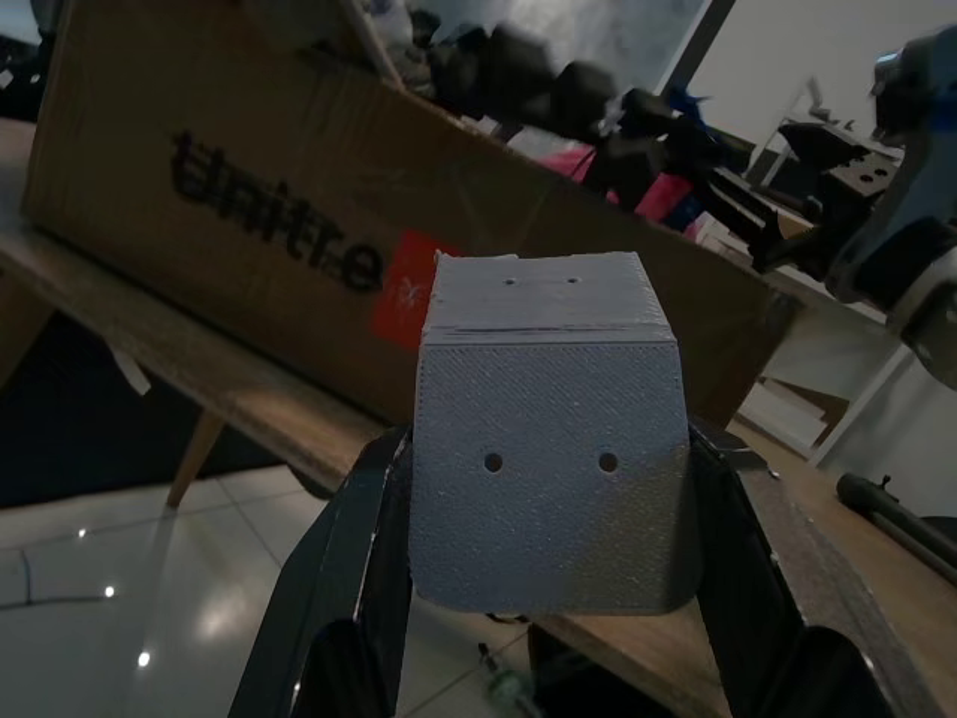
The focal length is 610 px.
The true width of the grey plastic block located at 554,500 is 42mm.
